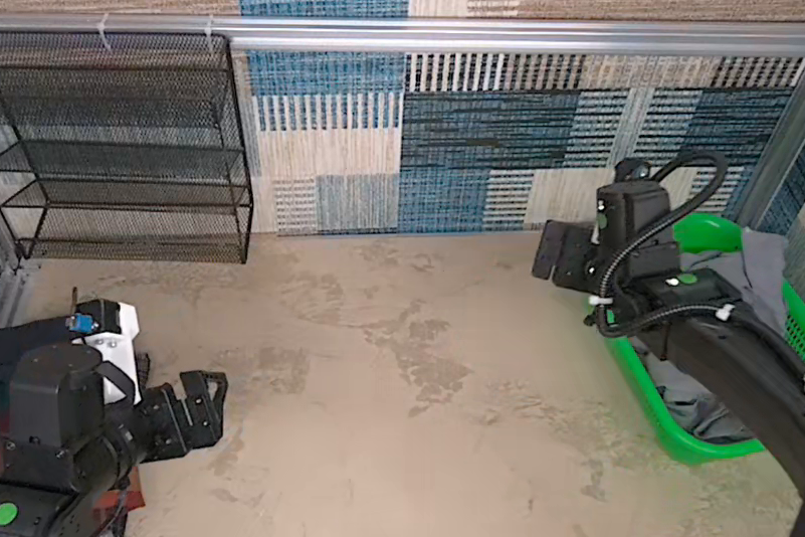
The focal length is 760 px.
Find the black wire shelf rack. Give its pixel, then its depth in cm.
(158, 169), 116.8 cm
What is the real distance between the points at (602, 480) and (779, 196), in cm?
56.5
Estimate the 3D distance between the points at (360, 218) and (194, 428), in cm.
66.1
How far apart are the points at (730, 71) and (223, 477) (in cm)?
88.4
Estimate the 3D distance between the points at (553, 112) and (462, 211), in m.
0.220
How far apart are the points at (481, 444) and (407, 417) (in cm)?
10.4
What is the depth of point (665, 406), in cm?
91.9
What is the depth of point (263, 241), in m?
1.244
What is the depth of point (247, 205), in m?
1.162
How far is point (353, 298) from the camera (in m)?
1.163
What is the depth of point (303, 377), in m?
1.070
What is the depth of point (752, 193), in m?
1.198
